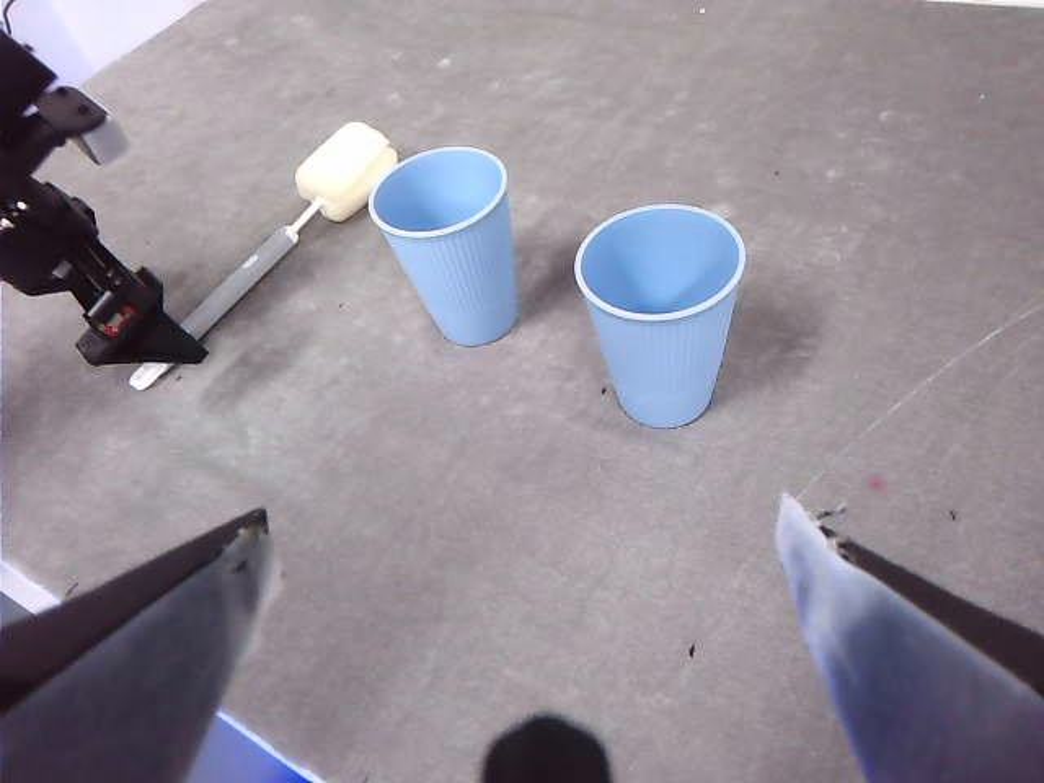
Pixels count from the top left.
Does nudging the blue ribbed cup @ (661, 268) on its right side, as the camera sees it, move it closer or farther, relative to the sponge?

closer

If this photo were cut into a left photo and a right photo, which one, right or left, would the sponge mostly be missing from?

right

